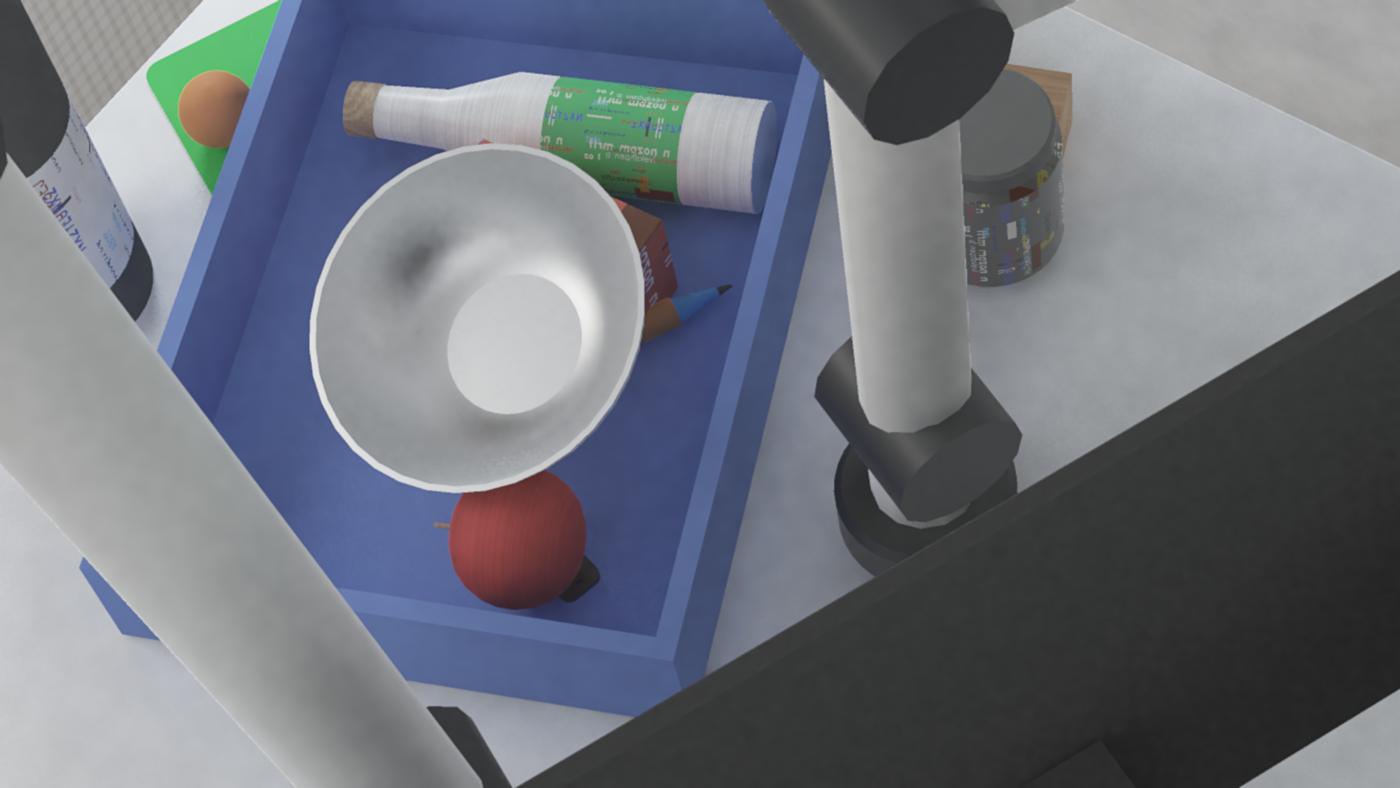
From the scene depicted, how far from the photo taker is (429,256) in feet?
5.020

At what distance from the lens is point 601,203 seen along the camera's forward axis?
1.472m

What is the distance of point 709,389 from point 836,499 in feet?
0.360

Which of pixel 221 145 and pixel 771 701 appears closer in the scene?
pixel 771 701

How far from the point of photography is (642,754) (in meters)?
0.950

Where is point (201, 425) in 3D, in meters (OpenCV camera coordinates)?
(-0.156, 0.010, 0.943)

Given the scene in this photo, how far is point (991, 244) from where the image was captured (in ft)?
5.061

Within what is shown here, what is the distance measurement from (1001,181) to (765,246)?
123 mm

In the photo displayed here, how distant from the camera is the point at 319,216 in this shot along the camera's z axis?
1.652 meters

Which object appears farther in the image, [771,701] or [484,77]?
[484,77]

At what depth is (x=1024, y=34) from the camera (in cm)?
166.4

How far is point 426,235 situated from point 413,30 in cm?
22.2

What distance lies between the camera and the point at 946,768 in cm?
109.3

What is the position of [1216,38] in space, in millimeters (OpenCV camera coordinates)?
(376, -259, 2200)

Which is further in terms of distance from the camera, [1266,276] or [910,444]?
[1266,276]

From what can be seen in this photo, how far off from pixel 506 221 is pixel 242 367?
184mm

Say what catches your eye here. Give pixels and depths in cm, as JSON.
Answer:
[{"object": "bottle", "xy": [593, 132], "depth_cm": 158.9}, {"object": "ball", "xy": [212, 107], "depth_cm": 165.2}]

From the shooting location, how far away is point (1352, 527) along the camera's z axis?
3.690ft
